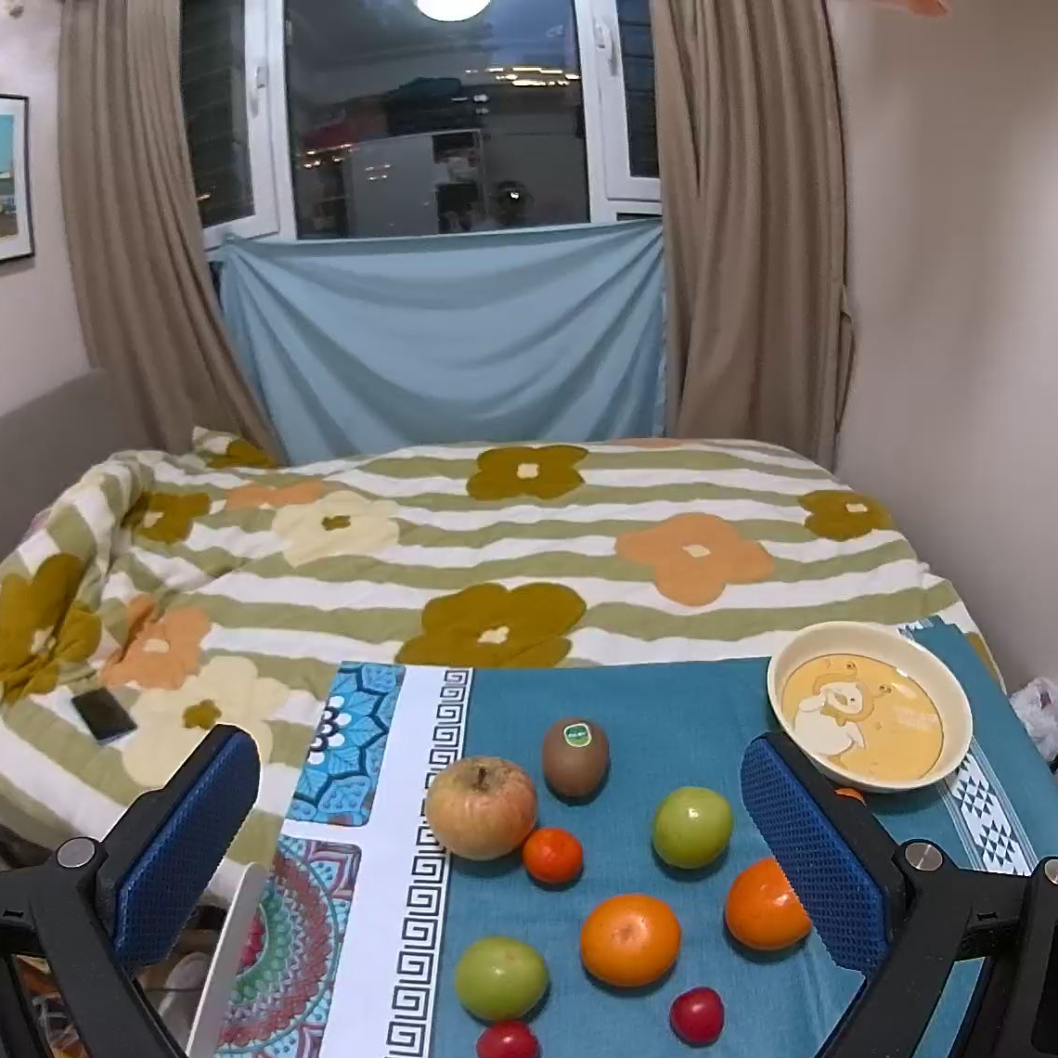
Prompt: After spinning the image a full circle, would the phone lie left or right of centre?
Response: left

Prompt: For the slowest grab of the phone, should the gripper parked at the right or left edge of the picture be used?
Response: right

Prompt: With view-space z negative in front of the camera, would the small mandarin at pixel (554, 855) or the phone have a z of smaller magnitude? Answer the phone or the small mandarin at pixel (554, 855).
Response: the small mandarin

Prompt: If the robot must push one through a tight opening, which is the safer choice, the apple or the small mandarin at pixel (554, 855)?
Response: the small mandarin

